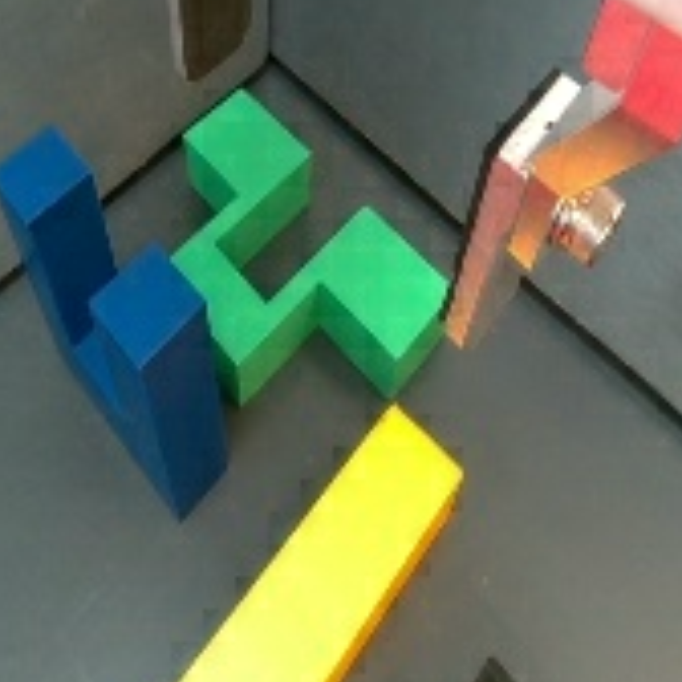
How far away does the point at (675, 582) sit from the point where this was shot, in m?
0.296 meters
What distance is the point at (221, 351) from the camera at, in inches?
11.7 inches
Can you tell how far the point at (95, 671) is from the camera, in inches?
10.2 inches
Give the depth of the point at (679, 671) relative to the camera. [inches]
11.0 inches
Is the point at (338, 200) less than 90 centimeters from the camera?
Yes
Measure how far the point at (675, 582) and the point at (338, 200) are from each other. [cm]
22.2 centimeters
